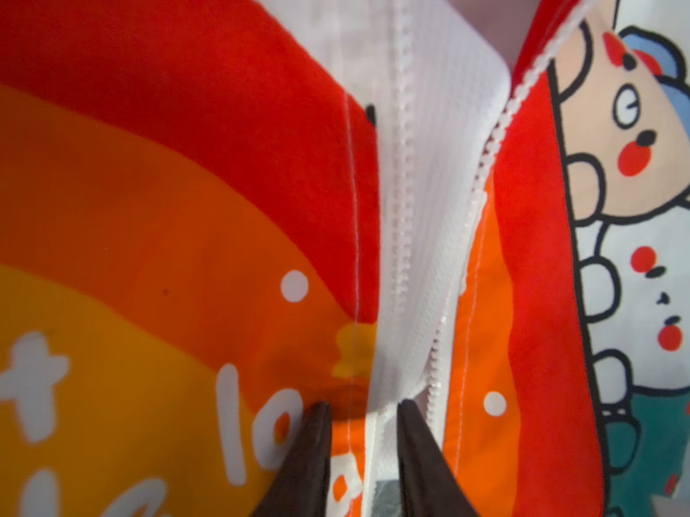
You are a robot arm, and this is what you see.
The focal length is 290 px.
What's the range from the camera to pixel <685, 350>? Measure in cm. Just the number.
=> 11.3
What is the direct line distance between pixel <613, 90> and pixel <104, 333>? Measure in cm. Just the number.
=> 15.7
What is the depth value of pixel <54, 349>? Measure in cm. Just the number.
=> 6.8
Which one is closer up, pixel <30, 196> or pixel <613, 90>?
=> pixel <30, 196>
